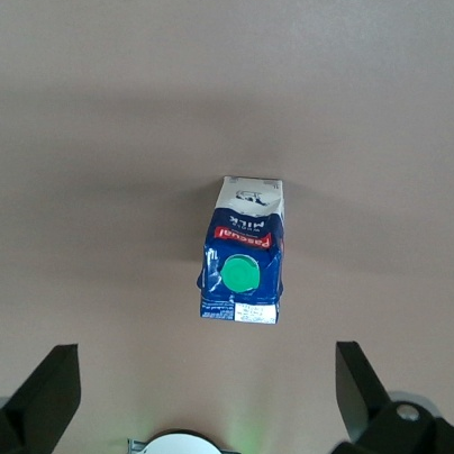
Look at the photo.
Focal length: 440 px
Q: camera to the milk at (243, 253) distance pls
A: 38.8 centimetres
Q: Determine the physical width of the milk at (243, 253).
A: 7.1 centimetres
